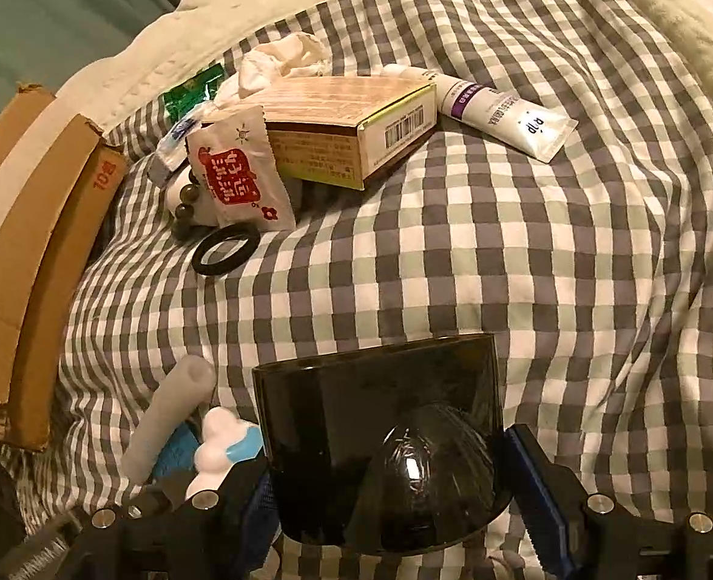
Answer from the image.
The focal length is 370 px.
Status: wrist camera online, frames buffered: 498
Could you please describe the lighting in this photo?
The lighting is warm and fairly dim, with a bright reflection on the glossy black object.
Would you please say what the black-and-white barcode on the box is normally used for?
Scanning to identify the product
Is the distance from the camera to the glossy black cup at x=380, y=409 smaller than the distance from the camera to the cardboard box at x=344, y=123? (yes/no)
Yes
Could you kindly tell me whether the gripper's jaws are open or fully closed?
Open, with a black object between them
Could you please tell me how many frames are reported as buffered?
498 frames
